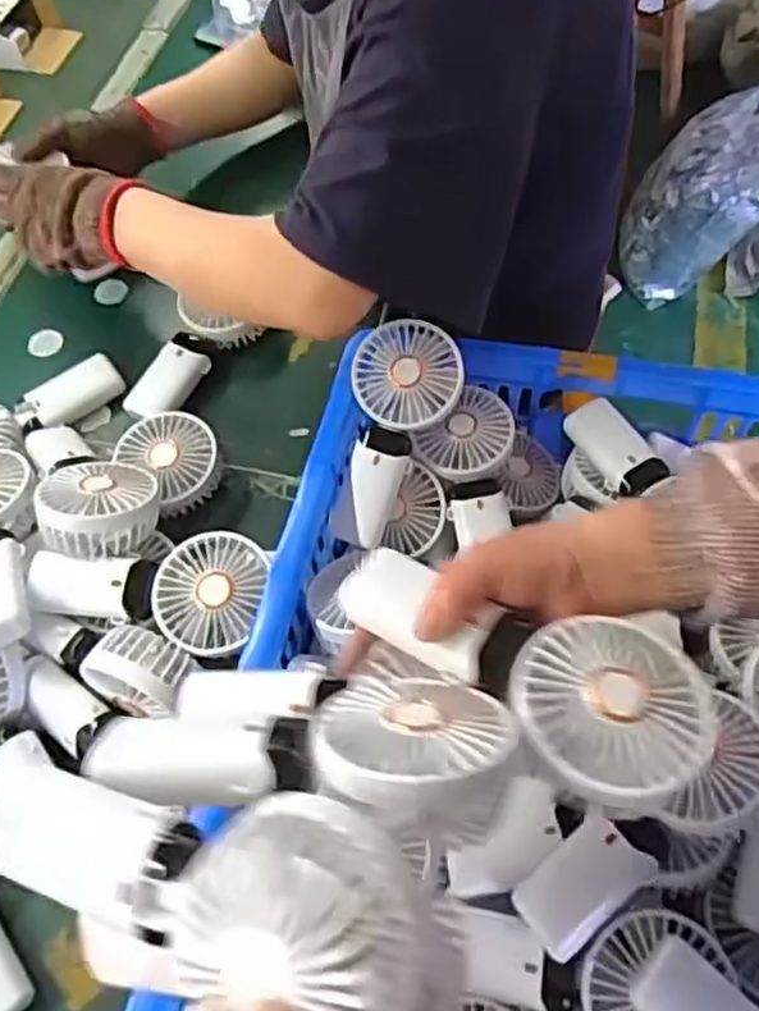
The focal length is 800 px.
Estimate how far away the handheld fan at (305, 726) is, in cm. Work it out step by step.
Edges: (96, 739), (518, 745)
Real size ≈ 19.1 cm
Apparent size = √((518 − 96)² + (745 − 739)²) = 422 px
Distance = focal length × real size ÷ apparent size = 800 × 19.1 ÷ 422 = 36.2 cm
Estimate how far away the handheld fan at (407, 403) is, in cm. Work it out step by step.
Edges: (378, 325), (378, 544)
Real size ≈ 17.7 cm
Apparent size = 544 − 325 = 219 px
Distance = focal length × real size ÷ apparent size = 800 × 17.7 ÷ 219 = 64.7 cm
